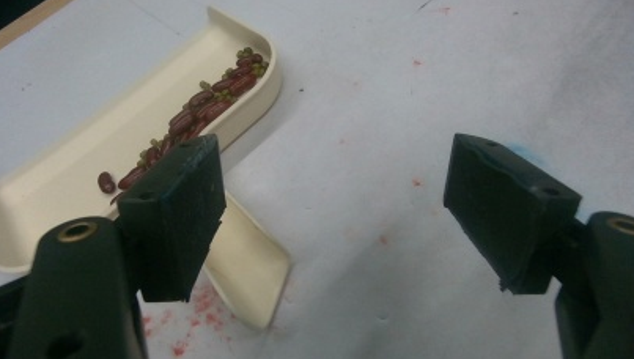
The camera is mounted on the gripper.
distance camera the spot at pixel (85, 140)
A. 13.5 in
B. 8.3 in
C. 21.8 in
B. 8.3 in
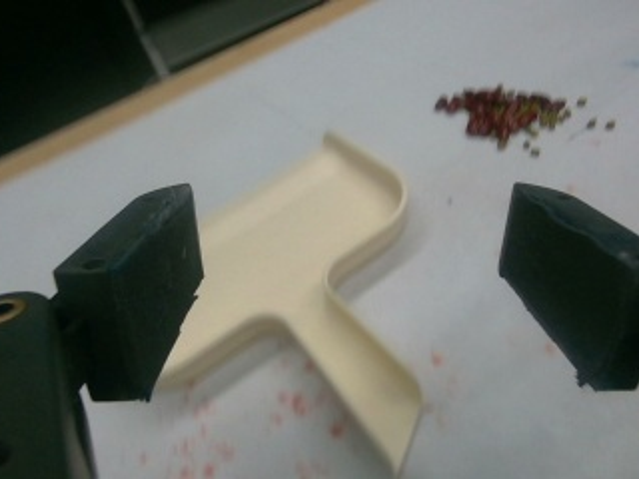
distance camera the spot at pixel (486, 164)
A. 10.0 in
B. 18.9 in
A. 10.0 in
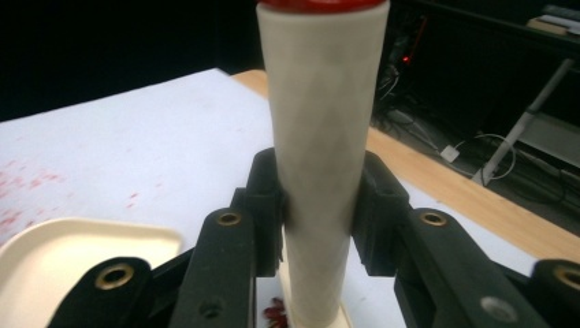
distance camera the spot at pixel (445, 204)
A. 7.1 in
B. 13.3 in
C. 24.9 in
B. 13.3 in
